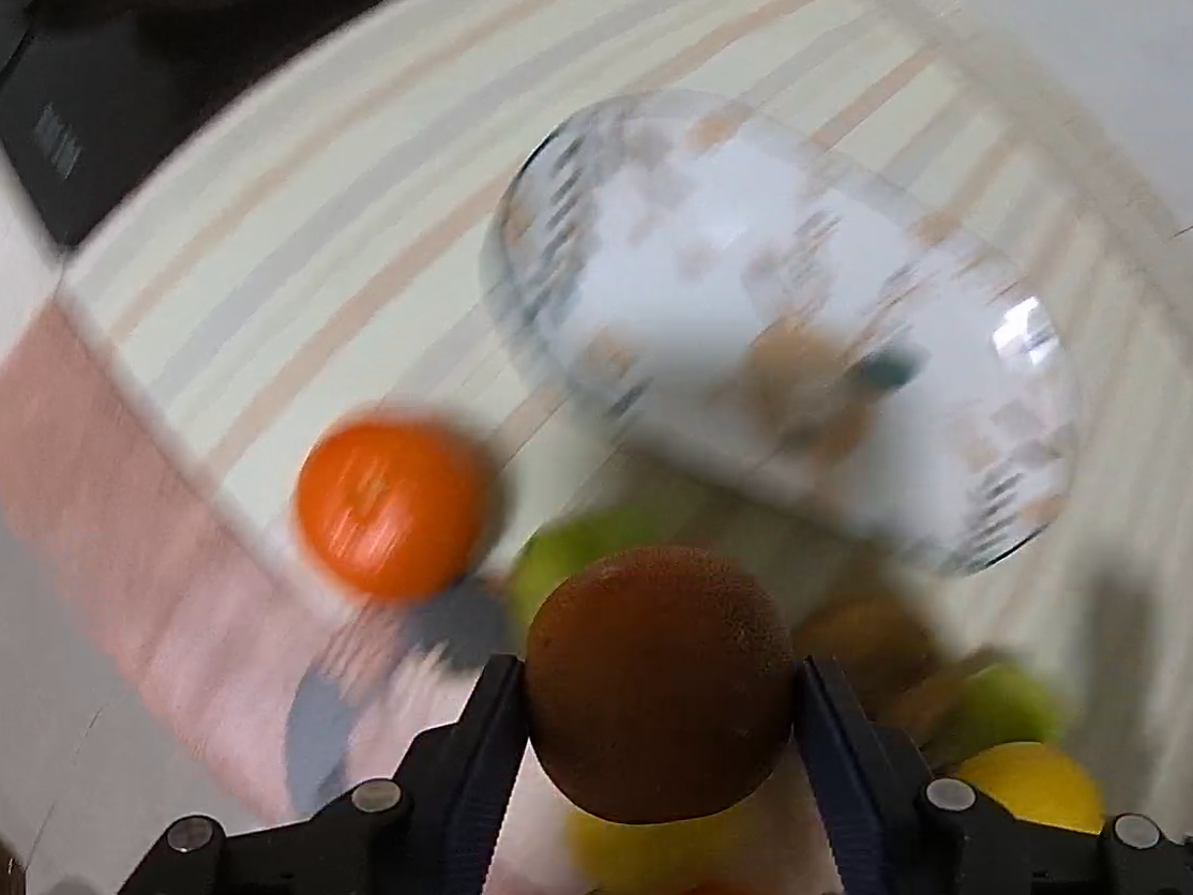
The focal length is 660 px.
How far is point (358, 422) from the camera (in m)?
0.19
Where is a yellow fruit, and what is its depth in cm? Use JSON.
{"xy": [638, 863], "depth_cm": 18.6}
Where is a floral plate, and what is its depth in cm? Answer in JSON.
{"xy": [769, 317], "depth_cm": 26.9}
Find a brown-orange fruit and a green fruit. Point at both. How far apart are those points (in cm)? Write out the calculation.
Brown-orange fruit: at (662, 665), depth ≈ 10.7 cm
Green fruit: at (567, 544), depth ≈ 19.6 cm
Gap in the image plane ≈ 3.1 cm
Depth gap = 19.6 - 10.7 = 8.9 cm
Distance = √(gap in the image plane² + depth gap²) = √(3.1² + 8.9²) = 9.4 cm
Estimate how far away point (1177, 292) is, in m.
0.34
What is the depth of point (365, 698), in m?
0.22
